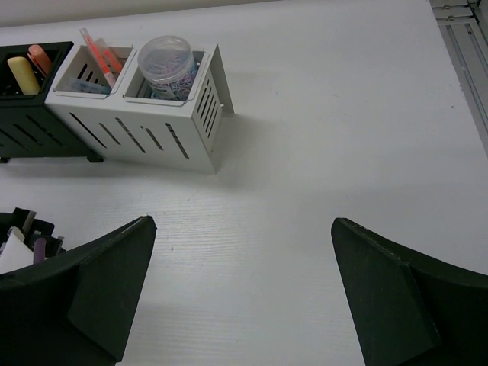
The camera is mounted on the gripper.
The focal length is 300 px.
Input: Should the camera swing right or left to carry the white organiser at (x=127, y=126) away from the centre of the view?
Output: right
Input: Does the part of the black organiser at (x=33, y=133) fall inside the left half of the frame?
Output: yes
